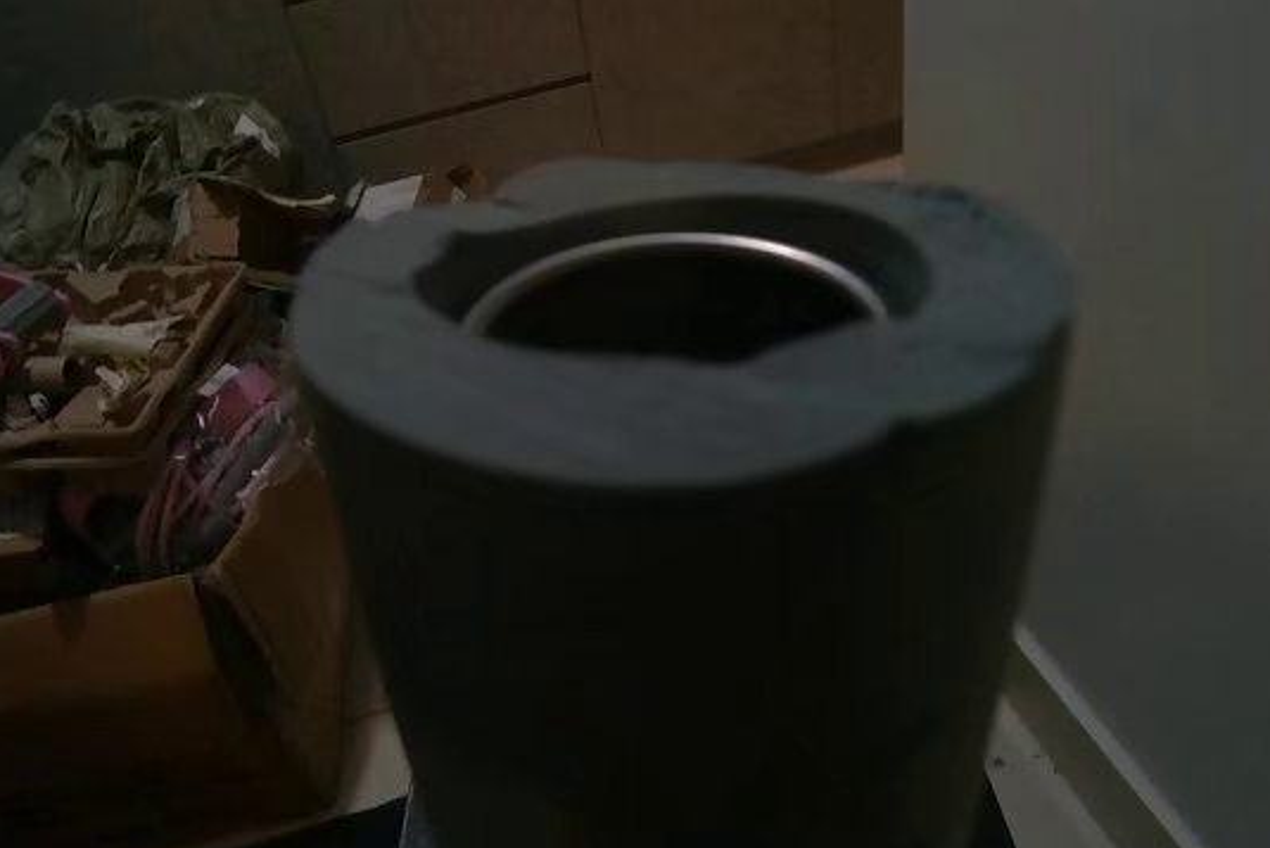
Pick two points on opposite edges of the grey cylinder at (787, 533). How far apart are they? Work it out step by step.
Physical size ~ 4.8 cm
Opposite edges: (345, 533), (1033, 533)
Apparent size = 1033 - 345 = 688 px
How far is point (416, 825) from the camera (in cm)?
7.7
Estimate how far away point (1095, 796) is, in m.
0.749
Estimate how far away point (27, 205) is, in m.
1.180
